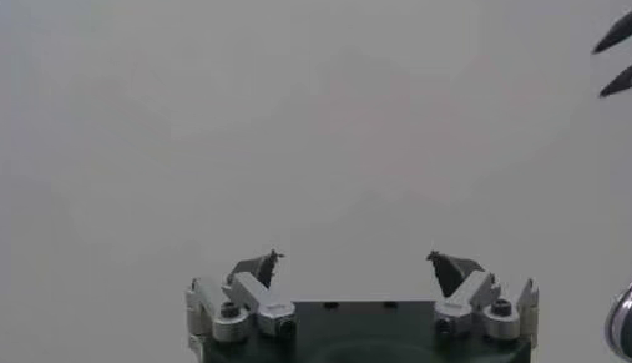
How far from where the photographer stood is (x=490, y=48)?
0.644 m

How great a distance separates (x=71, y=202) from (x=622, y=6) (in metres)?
0.994

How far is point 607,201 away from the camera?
0.577m

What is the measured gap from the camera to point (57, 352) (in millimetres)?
702

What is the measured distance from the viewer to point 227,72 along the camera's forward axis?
72.0 cm

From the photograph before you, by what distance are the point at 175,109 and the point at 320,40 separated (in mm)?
284

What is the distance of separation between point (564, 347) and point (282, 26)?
661mm

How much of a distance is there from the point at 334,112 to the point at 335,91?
0.037m

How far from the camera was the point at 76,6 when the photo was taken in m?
0.808

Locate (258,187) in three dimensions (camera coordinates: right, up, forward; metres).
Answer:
(-0.093, -0.010, 0.677)

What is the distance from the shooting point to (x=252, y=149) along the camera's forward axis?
27.17 inches

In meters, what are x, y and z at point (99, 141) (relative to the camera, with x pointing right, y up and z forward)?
(-0.390, 0.072, 0.750)

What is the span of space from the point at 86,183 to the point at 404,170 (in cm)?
55.8

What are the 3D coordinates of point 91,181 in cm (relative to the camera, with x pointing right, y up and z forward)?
(-39.9, 0.0, 74.4)

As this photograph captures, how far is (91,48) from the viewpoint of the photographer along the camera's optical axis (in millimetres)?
786

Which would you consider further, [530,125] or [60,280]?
[60,280]

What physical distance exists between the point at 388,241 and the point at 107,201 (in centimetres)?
49.0

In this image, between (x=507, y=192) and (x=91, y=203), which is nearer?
(x=507, y=192)

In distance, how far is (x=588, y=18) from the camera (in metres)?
0.640

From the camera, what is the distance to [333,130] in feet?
2.186

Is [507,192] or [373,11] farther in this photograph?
[373,11]
